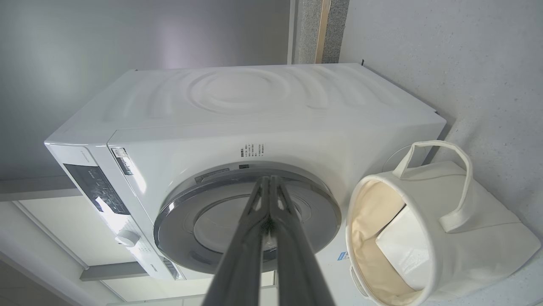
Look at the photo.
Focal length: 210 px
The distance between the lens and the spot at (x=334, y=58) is 93.8 cm.
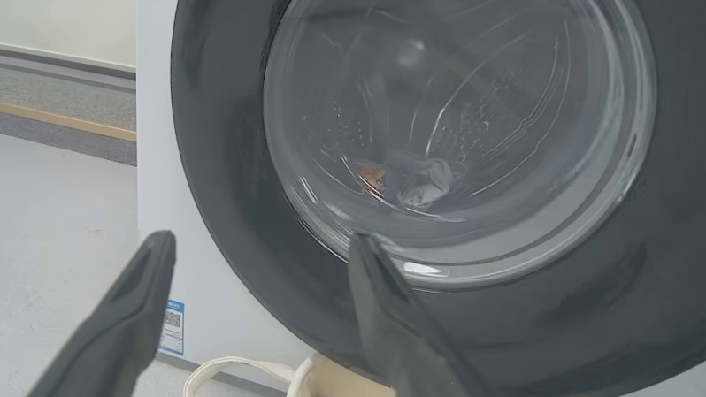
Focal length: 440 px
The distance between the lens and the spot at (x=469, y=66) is 43.5 cm.
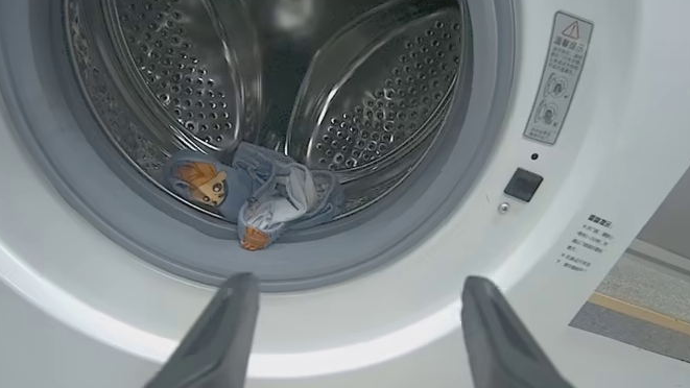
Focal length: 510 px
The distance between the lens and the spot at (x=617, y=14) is 30.9 cm.
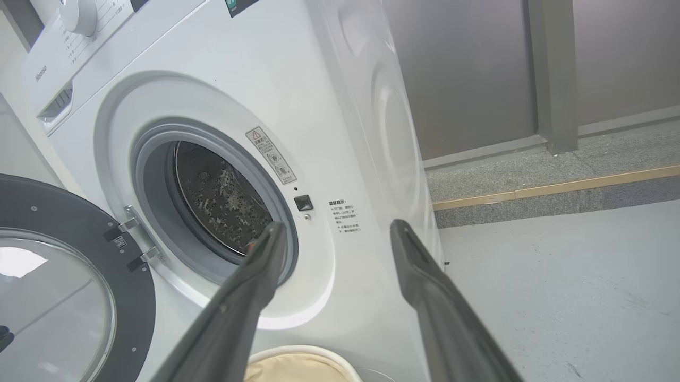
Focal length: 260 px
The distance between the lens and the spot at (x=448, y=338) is 6.2 cm.
